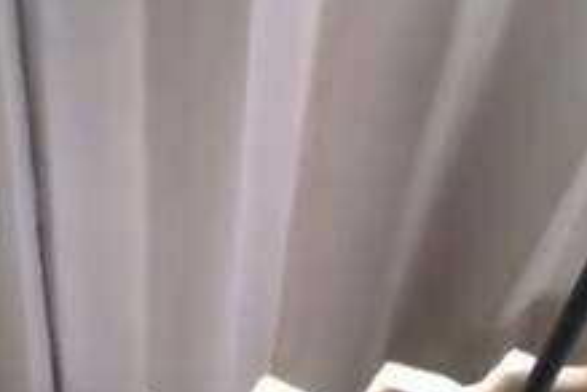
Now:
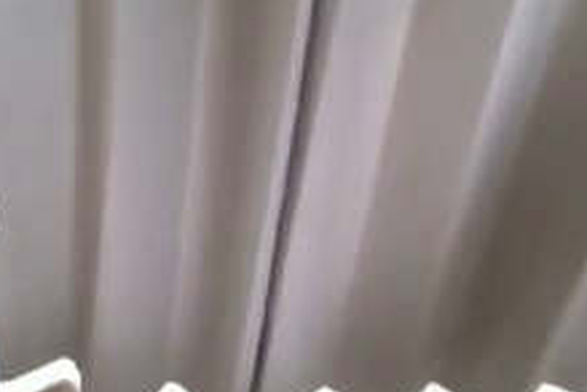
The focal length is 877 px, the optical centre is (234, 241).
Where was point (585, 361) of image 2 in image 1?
[428, 331]
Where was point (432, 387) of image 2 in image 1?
[265, 381]
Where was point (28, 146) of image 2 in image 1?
out of view
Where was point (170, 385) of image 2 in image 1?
out of view
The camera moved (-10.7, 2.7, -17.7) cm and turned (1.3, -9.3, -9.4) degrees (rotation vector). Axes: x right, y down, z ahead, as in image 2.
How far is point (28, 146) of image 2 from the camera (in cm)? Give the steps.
Match in image 1: out of view, so can't triangulate
Depth by eye ~ 104.5 cm
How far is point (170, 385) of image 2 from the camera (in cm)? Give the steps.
Match in image 1: out of view, so can't triangulate
Depth by eye ~ 141.0 cm
